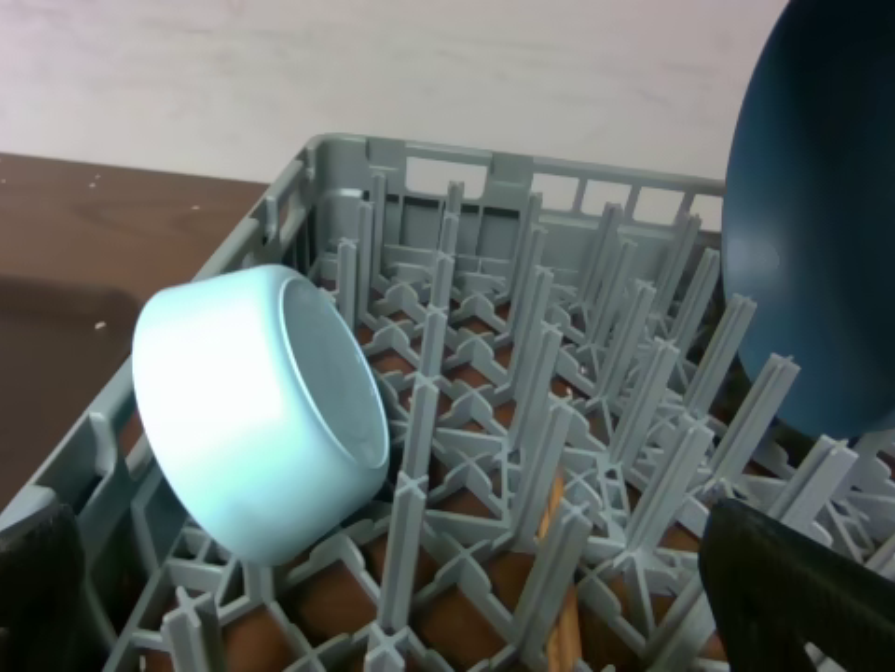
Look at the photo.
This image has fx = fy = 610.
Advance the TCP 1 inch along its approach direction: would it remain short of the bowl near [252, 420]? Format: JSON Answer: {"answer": true}
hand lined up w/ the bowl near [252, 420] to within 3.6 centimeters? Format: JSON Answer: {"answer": false}
